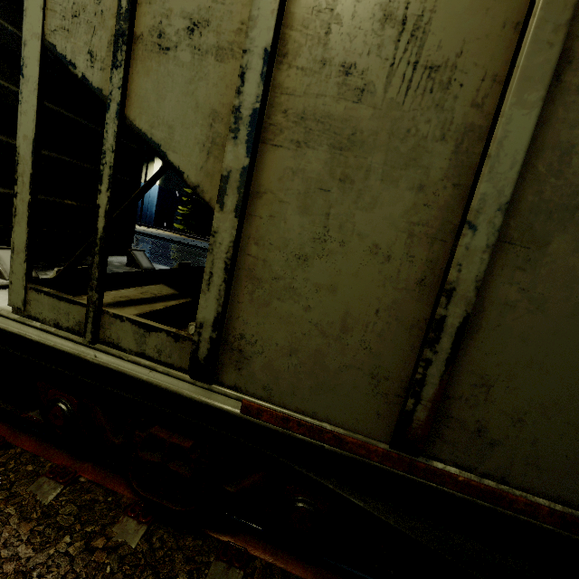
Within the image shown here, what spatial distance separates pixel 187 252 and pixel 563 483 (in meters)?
22.0

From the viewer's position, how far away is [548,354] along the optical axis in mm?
1287

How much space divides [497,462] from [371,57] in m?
1.99

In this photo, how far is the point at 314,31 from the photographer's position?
135 centimetres

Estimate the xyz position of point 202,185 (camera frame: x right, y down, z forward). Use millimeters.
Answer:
(-474, -562, 1571)

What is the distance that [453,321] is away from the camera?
1.29 m

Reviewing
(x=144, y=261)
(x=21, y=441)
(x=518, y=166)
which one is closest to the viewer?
(x=518, y=166)

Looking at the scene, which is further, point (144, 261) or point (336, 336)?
point (144, 261)

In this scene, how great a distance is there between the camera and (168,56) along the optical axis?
1528 mm

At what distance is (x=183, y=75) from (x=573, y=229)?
1.98 m

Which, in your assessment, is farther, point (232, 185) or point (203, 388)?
point (203, 388)

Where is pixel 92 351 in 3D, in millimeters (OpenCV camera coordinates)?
(-1277, 402, 1879)

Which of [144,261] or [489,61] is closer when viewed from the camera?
[489,61]

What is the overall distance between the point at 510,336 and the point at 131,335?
6.70ft

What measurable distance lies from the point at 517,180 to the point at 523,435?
1.16 metres

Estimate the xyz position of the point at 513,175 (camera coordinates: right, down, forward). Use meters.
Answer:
(0.91, -0.46, 1.17)

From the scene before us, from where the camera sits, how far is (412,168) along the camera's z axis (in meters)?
1.33

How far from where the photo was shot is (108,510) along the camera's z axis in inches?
90.1

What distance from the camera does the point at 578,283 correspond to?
1.23 meters

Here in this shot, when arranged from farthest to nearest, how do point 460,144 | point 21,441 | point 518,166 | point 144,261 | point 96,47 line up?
point 144,261 > point 21,441 > point 96,47 > point 460,144 > point 518,166

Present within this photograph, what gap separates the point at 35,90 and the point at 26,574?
3.00 m

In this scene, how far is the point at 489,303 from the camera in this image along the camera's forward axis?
1.32 m

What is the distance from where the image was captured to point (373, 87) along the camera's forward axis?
1322 mm
